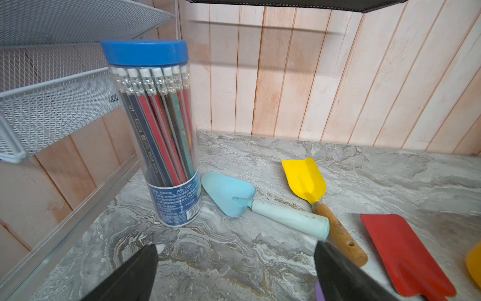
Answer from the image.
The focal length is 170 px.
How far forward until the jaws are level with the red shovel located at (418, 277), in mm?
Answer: 51 millimetres
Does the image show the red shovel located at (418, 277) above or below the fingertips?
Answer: below
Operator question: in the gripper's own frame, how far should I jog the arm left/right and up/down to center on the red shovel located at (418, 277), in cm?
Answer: right by 21.1 centimetres, down by 11.8 centimetres
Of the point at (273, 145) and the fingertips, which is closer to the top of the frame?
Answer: the point at (273, 145)
